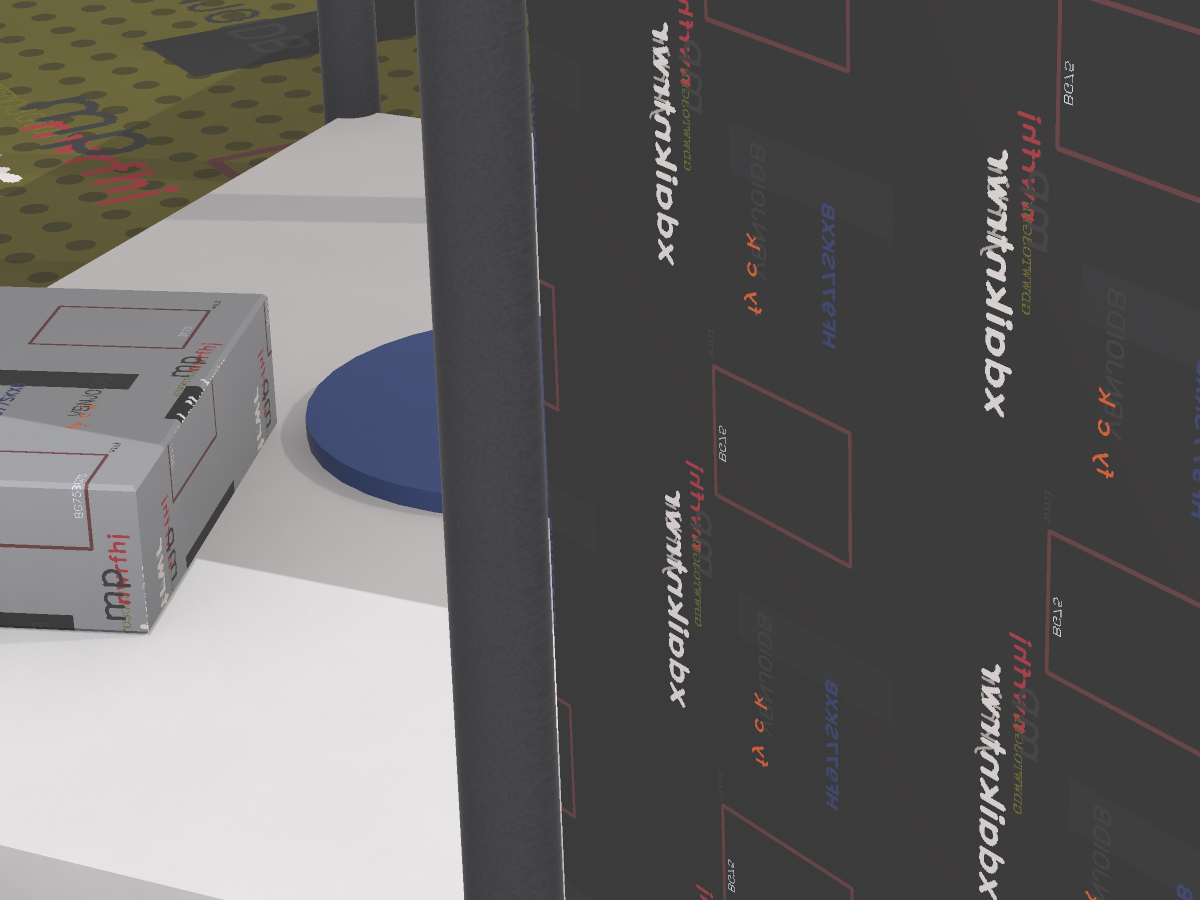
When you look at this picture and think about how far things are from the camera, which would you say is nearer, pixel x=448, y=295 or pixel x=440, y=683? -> Pixel x=448, y=295
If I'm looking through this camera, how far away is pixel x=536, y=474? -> 458 mm
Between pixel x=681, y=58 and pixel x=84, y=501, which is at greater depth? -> Pixel x=84, y=501
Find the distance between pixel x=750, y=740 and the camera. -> 382 mm
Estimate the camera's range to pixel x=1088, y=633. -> 329 mm
